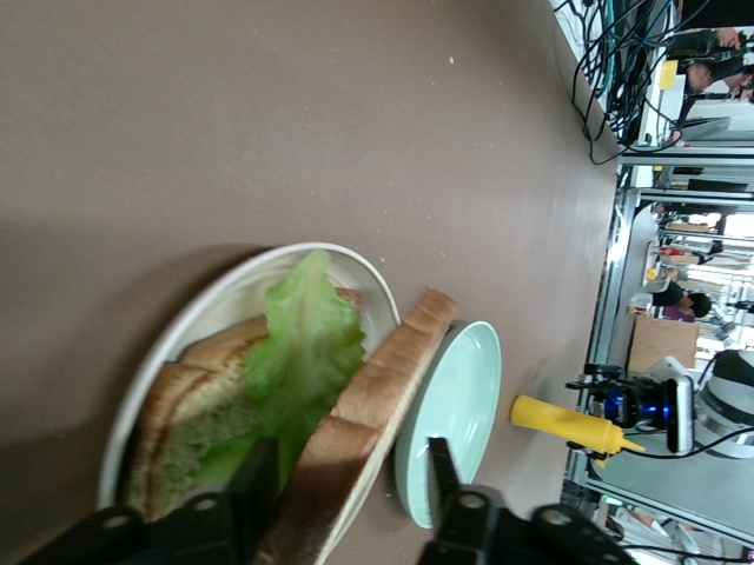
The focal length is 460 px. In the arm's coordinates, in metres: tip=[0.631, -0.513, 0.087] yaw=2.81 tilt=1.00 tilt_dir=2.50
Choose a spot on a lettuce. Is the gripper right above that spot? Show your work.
Lettuce: at (297, 373)
Going straight down, the gripper lands at: (233, 404)
Error right in the image ≈ 0.028 m
Error up in the image ≈ 0.005 m
Image right, in the arm's axes = (cos(yaw), sin(yaw)) = (cos(2.81), sin(2.81)) = (-0.946, 0.326)
Image up, in the arm's axes = (-sin(yaw), cos(yaw)) = (-0.326, -0.946)
Move = error right × image right + error up × image up = 0.028 × (-0.946, 0.326) + 0.005 × (-0.326, -0.946) = (-0.028, 0.004) m
New position = tip + move = (0.631, -0.513) + (-0.028, 0.004) = (0.603, -0.509) m
Distance to move = √((-0.028)² + 0.004²) = 0.028 m
Lined up (within 0.02 m)? 0.028 ≥ 0.02, so no
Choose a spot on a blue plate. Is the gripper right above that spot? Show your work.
Blue plate: at (454, 406)
Going straight down, the gripper lands at: (233, 404)
Error right in the image ≈ 0.282 m
Error up in the image ≈ -0.173 m
Image right, in the arm's axes = (cos(yaw), sin(yaw)) = (cos(2.81), sin(2.81)) = (-0.946, 0.326)
Image up, in the arm's axes = (-sin(yaw), cos(yaw)) = (-0.326, -0.946)
Move = error right × image right + error up × image up = 0.282 × (-0.946, 0.326) + (-0.173) × (-0.326, -0.946) = (-0.210, 0.256) m
New position = tip + move = (0.631, -0.513) + (-0.210, 0.256) = (0.421, -0.257) m
Distance to move = √((-0.210)² + 0.256²) = 0.331 m
Lined up (within 0.02 m)? 0.331 ≥ 0.02, so no
